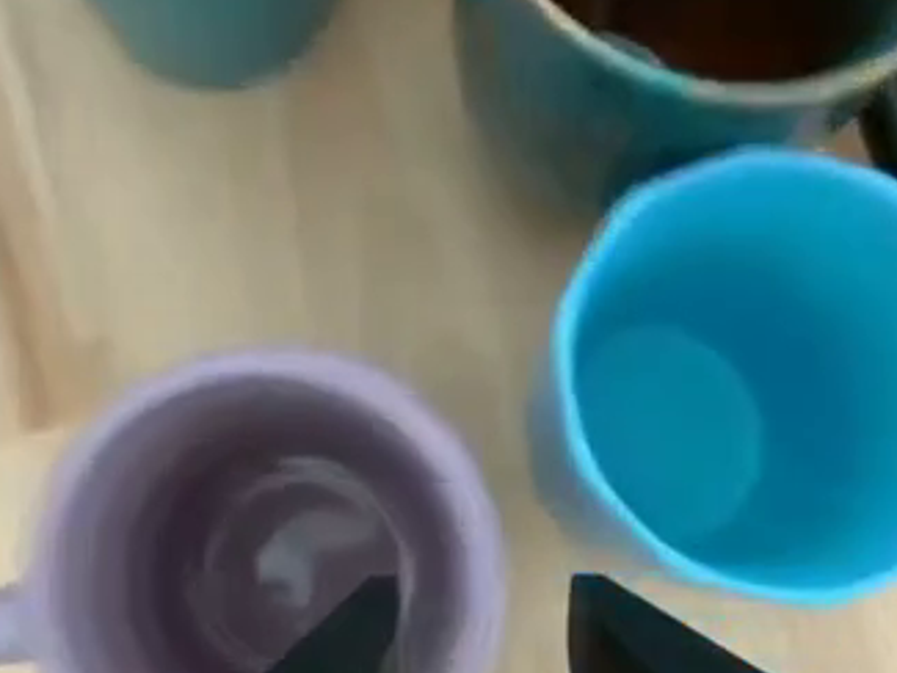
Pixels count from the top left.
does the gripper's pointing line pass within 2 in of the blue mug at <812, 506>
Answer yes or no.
no
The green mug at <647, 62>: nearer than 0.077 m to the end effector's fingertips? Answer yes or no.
no
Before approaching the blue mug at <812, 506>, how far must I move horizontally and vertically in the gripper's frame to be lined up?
right 3.3 in / down 1.1 in
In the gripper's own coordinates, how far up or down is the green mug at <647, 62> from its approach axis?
up 2.6 in
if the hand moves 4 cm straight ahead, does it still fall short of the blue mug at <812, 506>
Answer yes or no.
yes
